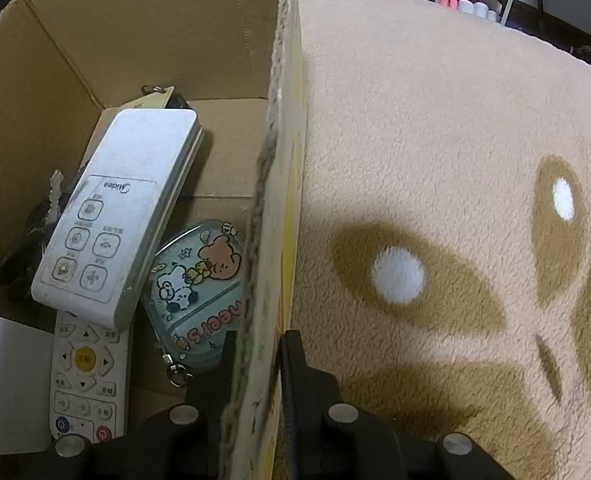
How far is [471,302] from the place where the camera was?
16.7 centimetres

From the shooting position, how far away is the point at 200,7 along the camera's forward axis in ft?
0.492

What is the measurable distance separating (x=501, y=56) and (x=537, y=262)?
0.591ft

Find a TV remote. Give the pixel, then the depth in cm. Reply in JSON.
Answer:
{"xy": [87, 378], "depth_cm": 14.1}

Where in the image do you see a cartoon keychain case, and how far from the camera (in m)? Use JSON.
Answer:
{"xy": [196, 286], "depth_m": 0.144}

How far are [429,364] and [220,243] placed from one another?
108 mm

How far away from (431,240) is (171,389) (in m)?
0.145

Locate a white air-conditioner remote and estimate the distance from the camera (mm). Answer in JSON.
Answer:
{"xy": [118, 221], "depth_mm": 144}

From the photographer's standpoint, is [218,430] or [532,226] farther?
[532,226]

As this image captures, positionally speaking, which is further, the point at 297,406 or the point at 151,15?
the point at 151,15

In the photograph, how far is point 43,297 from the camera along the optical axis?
5.16 inches

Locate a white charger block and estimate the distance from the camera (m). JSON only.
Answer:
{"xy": [0, 383], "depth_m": 0.111}

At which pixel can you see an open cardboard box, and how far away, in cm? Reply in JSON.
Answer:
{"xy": [272, 184], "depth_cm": 6.9}

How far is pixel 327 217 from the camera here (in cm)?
18.7

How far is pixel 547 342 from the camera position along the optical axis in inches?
6.16

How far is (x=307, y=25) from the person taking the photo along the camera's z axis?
0.837 feet

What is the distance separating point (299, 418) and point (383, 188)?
0.463 ft

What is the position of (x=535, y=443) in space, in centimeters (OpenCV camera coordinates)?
(12.3, 10.0, 13.7)

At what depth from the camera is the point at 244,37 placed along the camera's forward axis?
0.553 feet

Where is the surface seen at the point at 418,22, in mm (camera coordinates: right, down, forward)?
(106, -180, 260)

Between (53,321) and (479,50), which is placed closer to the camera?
(53,321)

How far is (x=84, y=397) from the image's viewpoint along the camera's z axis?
138mm
